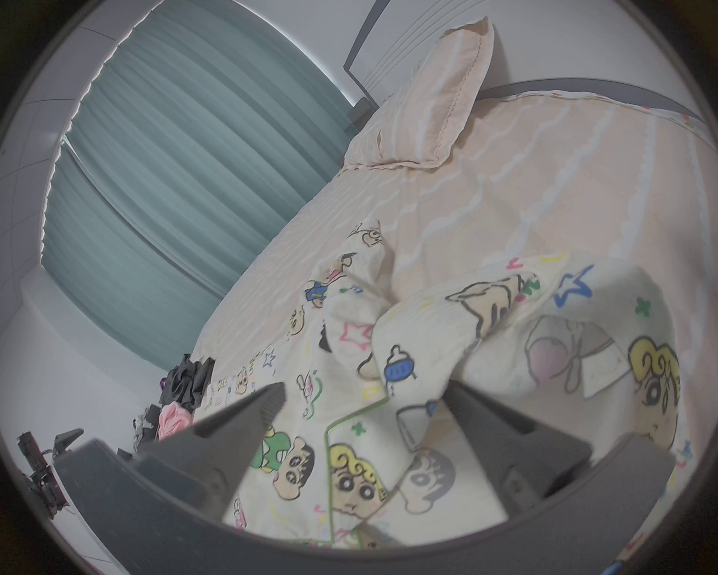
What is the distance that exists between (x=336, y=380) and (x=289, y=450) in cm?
7.3

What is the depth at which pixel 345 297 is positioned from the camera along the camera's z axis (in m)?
0.140

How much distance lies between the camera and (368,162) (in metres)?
0.505

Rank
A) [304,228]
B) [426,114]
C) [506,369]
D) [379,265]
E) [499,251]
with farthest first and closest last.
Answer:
[304,228], [426,114], [379,265], [499,251], [506,369]

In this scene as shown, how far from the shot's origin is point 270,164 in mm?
1105

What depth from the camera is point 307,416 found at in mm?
138

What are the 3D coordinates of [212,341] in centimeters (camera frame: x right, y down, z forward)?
(-60.8, 22.1, 66.9)

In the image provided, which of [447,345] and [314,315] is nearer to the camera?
[447,345]

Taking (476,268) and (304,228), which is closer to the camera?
(476,268)

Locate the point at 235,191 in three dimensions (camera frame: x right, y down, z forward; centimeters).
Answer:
(-85.0, -66.3, 111.5)

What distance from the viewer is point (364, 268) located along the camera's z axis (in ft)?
0.549

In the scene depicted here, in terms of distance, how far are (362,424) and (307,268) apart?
294 mm

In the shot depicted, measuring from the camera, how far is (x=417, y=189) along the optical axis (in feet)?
0.839

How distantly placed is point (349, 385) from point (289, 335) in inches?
4.93

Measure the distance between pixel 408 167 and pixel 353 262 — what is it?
10.41 inches

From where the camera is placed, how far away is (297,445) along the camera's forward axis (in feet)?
0.391

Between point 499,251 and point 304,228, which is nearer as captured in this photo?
point 499,251

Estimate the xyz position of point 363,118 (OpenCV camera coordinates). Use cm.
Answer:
(3.1, -103.1, 94.3)

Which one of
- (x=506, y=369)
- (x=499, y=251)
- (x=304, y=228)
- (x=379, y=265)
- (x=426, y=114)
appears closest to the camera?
(x=506, y=369)

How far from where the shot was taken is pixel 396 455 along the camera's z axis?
7.5cm

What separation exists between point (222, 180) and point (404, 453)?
1.582 metres

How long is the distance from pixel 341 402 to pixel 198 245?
166.5 cm

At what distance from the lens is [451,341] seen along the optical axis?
80mm
